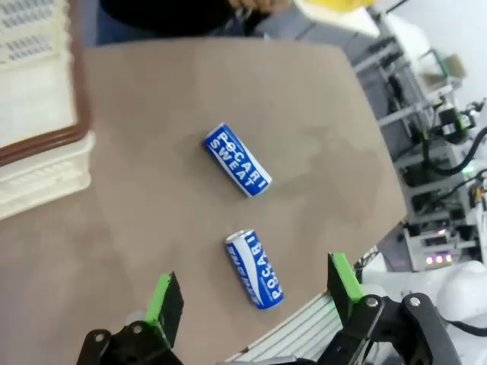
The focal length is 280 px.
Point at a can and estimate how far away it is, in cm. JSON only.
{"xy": [244, 247], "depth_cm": 45.4}
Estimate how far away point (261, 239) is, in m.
0.543
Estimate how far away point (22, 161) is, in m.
0.173
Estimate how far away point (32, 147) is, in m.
0.171
